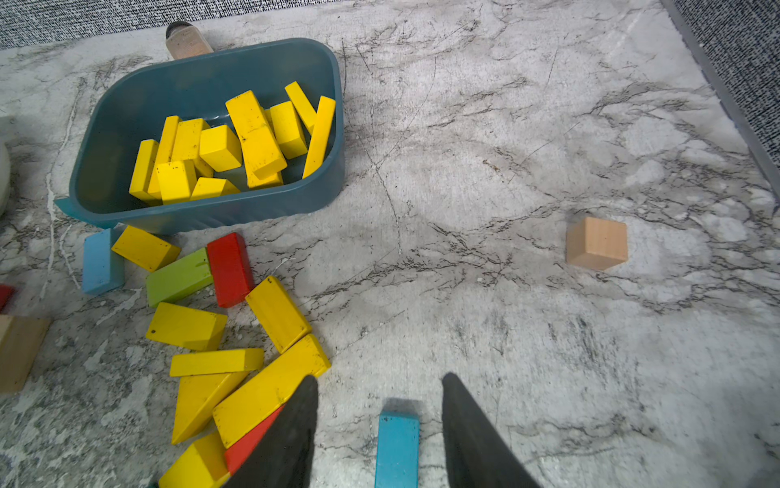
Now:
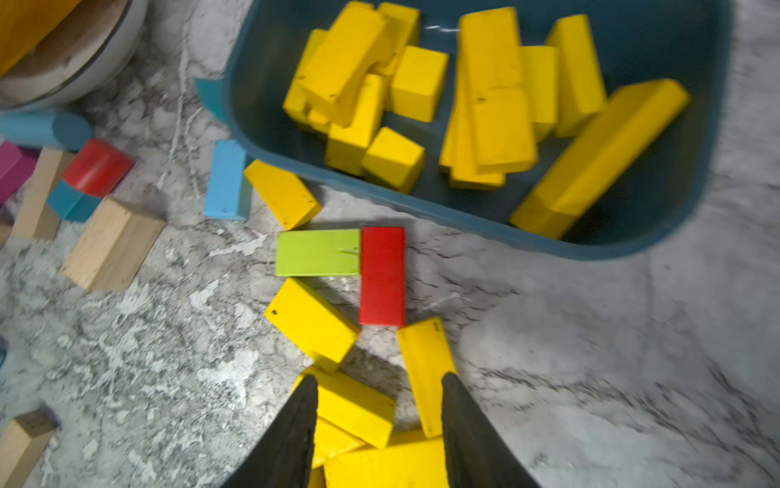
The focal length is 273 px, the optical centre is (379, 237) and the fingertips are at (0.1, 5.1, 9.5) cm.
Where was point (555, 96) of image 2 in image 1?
[297, 124]
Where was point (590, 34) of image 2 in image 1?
[300, 89]
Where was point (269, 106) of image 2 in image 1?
[119, 196]
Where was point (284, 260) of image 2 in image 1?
[154, 292]
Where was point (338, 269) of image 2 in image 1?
[195, 278]
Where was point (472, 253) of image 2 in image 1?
[288, 230]
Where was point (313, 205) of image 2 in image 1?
[169, 247]
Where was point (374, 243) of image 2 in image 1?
[216, 250]
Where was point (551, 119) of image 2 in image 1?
[298, 135]
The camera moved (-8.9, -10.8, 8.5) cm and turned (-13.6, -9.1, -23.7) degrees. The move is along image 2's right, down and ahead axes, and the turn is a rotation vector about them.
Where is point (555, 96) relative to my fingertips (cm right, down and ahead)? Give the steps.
Match in image 1: (297, 124)
Lens distortion: small
Corrected for the turn = (297, 124) rotated by (13.6, 9.1, 23.7) degrees = (405, 25)
Parallax in x = 405 - 555 = -150 px
Pixels from centre = 405 - 379 = 26 px
Depth = (focal length × move right - pixels from centre × move ahead) / parallax = (273 × (-8.9) - 26 × 8.5) / (-150) = (-2429.7 - 221) / (-150) = -2650.7 / (-150) = 17.7 cm
Right of the camera ≈ 11.4 cm
Down from the camera ≈ -8.5 cm
Offset = (right, down, depth) - fingertips = (11.4, -8.5, 17.7) - (0.1, 5.1, 9.5) = (11.3, -13.6, 8.2) cm
Between the fingers? no
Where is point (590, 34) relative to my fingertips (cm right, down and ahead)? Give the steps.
Match in image 1: (300, 89)
Lens distortion: small
Corrected for the turn = (300, 89) rotated by (13.6, 9.1, 23.7) degrees = (425, -19)
Parallax in x = 425 - 590 = -165 px
Pixels from centre = 425 - 379 = 46 px
Depth = (focal length × move right - pixels from centre × move ahead) / parallax = (273 × (-8.9) - 46 × 8.5) / (-165) = (-2429.7 - 391) / (-165) = -2820.7 / (-165) = 17.1 cm
Right of the camera ≈ 13.3 cm
Down from the camera ≈ -11.8 cm
Offset = (right, down, depth) - fingertips = (13.3, -11.8, 17.1) - (0.1, 5.1, 9.5) = (13.2, -16.9, 7.6) cm
Between the fingers? no
